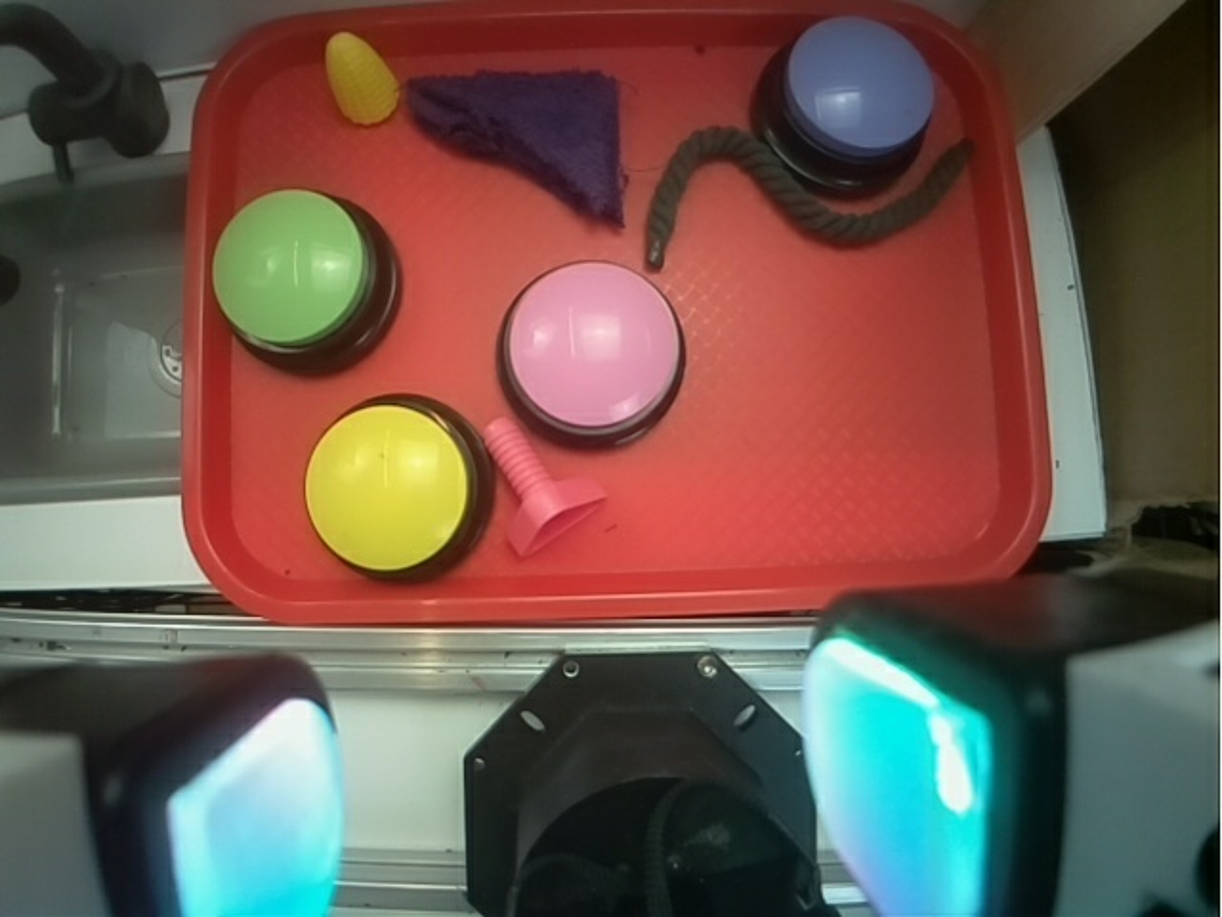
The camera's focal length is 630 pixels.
- To bring the green button at column 296, row 274 horizontally closer to the pink bolt at column 537, row 493, is moving it leftward in the image the wrong way?
= yes
- Which side of the image, right or left, is farther from the yellow button at column 386, row 488?
= right
- Which side edge of the image is the yellow corn toy not nearer to than the pink button at column 594, row 352, right or left?
= right
- Working up from the photo's lower edge, would the rag be met sooner than the yellow button at column 386, row 488?
= no
- If your gaze crosses the photo side to side and lands on the yellow corn toy later than the pink button at column 594, row 352, which edge is it heading toward, left or right?
= left
- If the purple button at column 860, row 86 and the green button at column 296, row 274 traded places in a tray, with the purple button at column 860, row 86 moving to where the green button at column 296, row 274 is, which way in the image would the purple button at column 860, row 86 move, left or right?
= left
